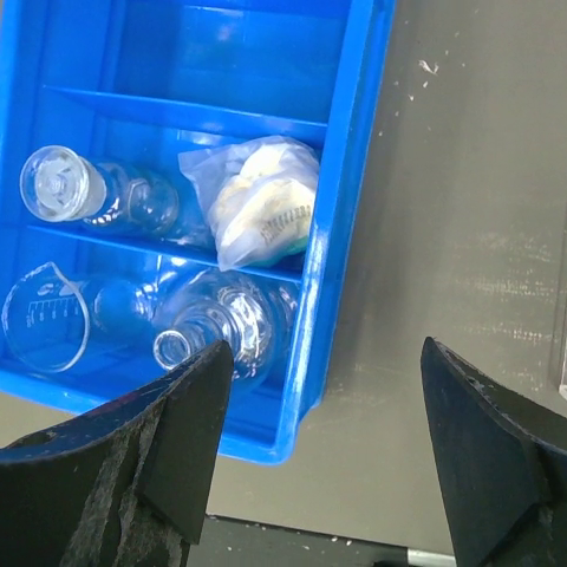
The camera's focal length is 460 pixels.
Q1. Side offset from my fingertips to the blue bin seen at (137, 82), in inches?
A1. Left 5.3in

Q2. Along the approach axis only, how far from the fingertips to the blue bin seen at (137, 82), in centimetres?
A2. Approx. 23.6cm

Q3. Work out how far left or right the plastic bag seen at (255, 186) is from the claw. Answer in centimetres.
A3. Left 4.3cm

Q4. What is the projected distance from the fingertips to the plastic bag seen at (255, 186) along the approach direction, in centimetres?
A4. Approx. 13.5cm

